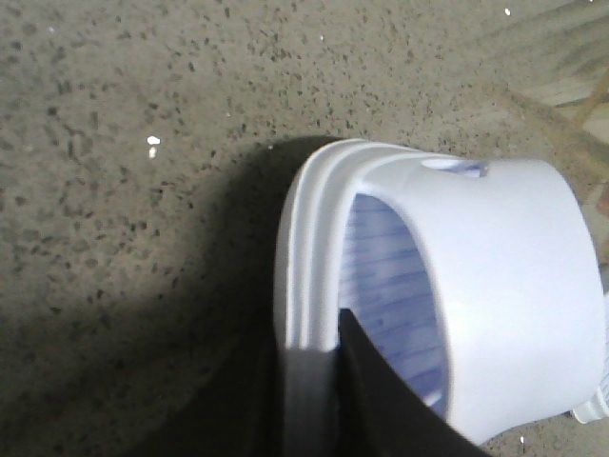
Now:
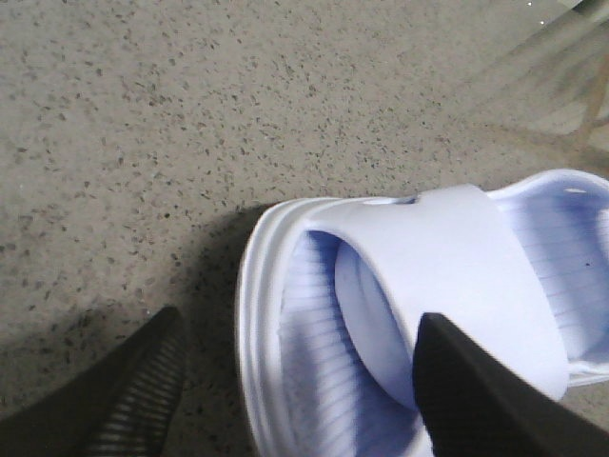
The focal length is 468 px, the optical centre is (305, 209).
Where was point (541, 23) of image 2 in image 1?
out of view
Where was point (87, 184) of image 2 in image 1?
[213, 154]
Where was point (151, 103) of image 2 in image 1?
[273, 58]
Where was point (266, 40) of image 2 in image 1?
out of view
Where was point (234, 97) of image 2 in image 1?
[345, 58]
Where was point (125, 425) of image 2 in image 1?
on the gripper
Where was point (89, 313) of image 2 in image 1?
[212, 304]
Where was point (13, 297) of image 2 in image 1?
[145, 285]
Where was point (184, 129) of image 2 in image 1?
[300, 93]
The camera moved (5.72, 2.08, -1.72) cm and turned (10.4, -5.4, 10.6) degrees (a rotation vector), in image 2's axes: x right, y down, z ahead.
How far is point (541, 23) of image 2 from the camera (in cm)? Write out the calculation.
Match in image 1: out of view, so can't triangulate
Estimated depth ~ 58.0 cm
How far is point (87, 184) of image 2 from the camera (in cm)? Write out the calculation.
Match in image 1: (213, 154)
Lens distortion: small
With the camera's turn undone = (213, 154) rotated by (-10.4, 5.4, -10.6) degrees = (258, 253)
Shift in x = 258 - 87 = 171 px
Pixels from centre = 258 - 305 = -47 px
Depth = (focal length * move right - pixels from centre * move ahead) / shift = (468 * 5.72 - (-47) * (-1.72)) / 171 = (2676.96 - 80.84) / 171 = 2596.12 / 171 = 15.2 cm
